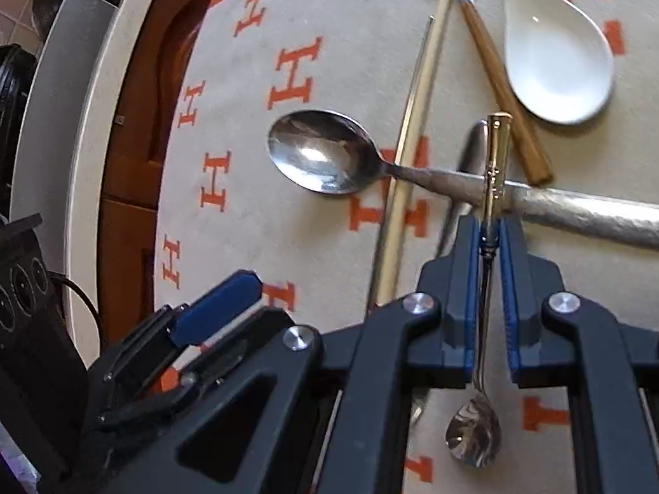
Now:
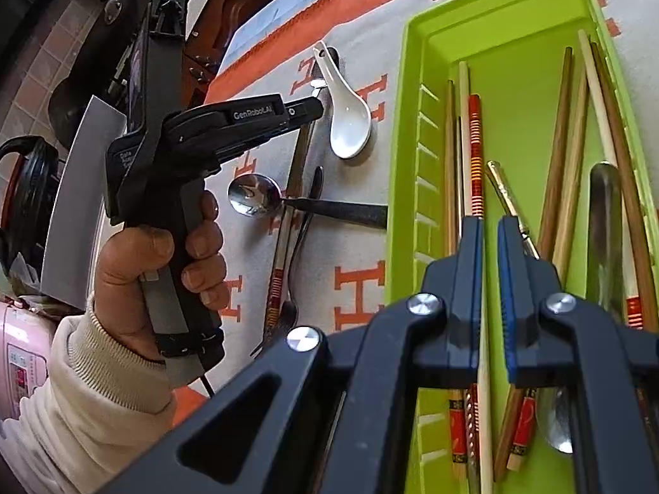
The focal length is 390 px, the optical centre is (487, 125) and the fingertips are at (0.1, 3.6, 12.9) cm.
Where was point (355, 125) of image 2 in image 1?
[564, 56]
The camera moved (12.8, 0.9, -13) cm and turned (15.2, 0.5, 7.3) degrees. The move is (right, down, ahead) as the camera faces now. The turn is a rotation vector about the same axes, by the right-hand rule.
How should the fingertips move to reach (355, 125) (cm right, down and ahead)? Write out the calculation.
In image 1: (564, 56)
Lens distortion: small
Without the rotation = (564, 56) rotated by (-15.2, -0.5, -7.3) degrees = (557, 151)
Shift in x = 557 - 355 = 202 px
Pixels from centre = 557 - 487 = 70 px
Depth = (focal length * move right - pixels from centre * move ahead) / shift = (390 * 12.8 - 70 * (-13)) / 202 = (4992 - (-910)) / 202 = 5902 / 202 = 29.2 cm
Right of the camera ~ -10.3 cm
Down from the camera ~ 0.0 cm
From the fingertips = (right, down, depth) - fingertips = (-10.3, 0.0, 29.2) - (0.1, 3.6, 12.9) = (-10.4, -3.6, 16.3) cm
Would closing now pinch that exact spot? no
